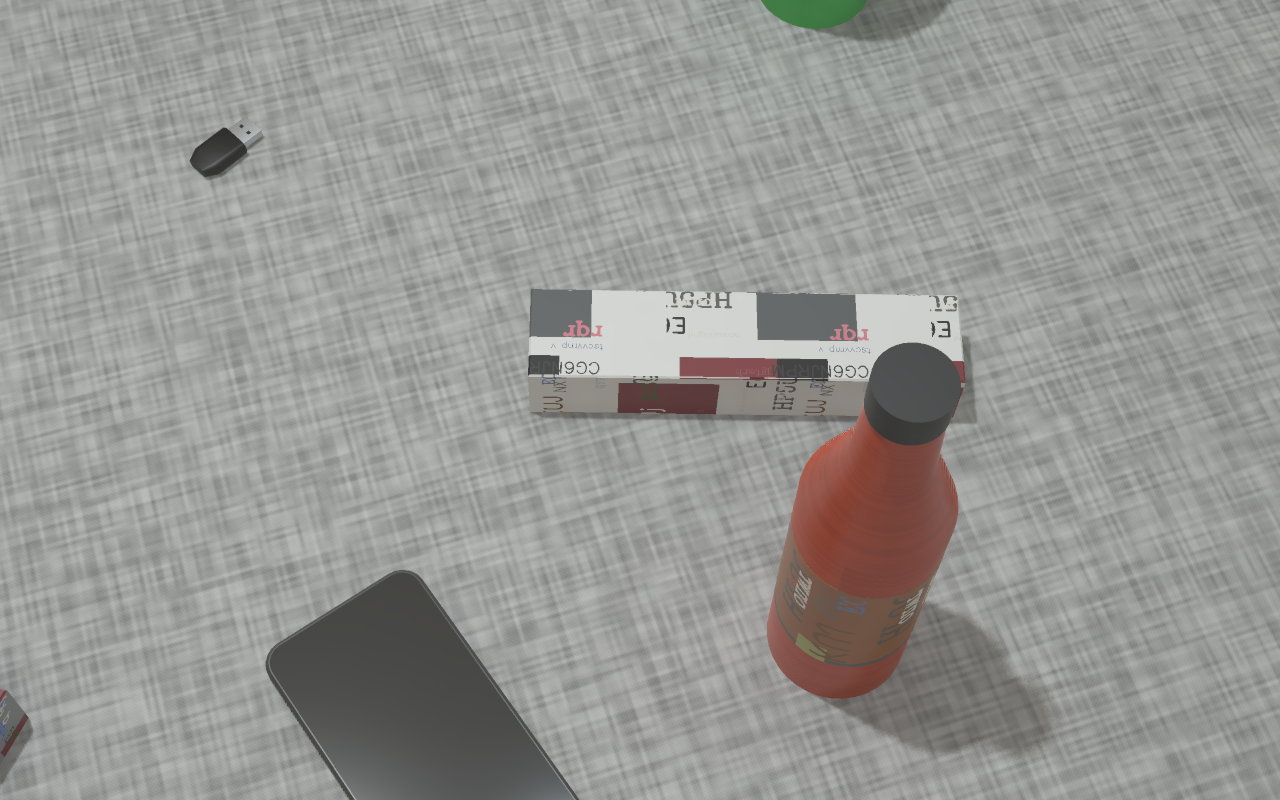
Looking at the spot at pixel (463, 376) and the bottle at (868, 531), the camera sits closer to the bottle at (868, 531).
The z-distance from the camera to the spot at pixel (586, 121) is 96.9 centimeters.
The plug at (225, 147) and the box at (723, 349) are 26.9 centimeters apart.
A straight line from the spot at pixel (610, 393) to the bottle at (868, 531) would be 20.9 centimeters long.
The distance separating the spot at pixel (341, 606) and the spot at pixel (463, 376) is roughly 12.7 centimeters.
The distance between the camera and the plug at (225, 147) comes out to 94.7 centimeters.
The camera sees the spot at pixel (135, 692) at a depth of 82.7 centimeters.
